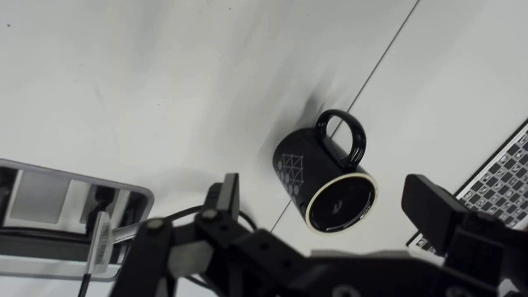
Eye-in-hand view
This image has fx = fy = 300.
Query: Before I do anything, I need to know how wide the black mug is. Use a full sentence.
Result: A grasp on the black mug requires a jaw opening of about 8.7 cm.
